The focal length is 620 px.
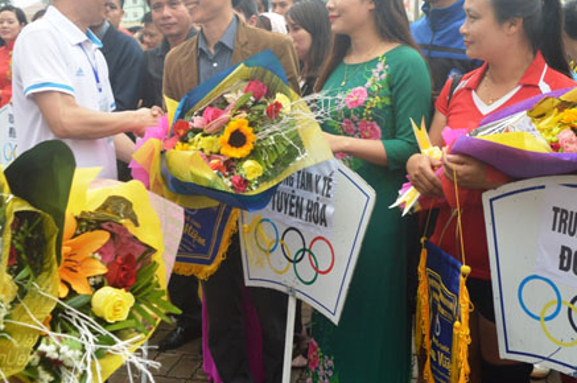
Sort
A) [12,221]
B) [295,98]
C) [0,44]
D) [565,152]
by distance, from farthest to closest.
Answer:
1. [0,44]
2. [295,98]
3. [565,152]
4. [12,221]

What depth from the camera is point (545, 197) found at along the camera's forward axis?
2.07 m

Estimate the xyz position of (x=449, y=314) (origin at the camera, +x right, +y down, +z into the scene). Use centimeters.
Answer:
(58, 45, 229)

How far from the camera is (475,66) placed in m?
3.77

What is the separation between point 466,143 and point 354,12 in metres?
1.00

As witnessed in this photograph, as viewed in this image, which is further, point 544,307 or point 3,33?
point 3,33

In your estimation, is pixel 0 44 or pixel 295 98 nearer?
pixel 295 98

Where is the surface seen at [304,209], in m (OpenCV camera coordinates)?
(0.07, 0.08, 2.68)

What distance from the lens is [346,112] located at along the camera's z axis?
8.99 ft

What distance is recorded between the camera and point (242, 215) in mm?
2970

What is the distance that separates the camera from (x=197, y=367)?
4095mm

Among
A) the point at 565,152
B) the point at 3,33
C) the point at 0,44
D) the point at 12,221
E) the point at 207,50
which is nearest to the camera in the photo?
the point at 12,221

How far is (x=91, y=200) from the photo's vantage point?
1.51 m

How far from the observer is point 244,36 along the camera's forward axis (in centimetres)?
330

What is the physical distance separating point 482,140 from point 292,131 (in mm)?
750

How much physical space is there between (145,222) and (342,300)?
122 cm

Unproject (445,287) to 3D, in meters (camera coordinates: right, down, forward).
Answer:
(0.58, 0.35, 2.31)

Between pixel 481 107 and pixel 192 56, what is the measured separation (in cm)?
161

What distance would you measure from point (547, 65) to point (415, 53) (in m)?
0.53

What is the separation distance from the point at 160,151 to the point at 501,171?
4.26 ft

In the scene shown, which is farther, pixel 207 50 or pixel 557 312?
pixel 207 50

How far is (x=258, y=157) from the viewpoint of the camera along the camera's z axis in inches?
96.6

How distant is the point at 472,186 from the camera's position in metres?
2.18
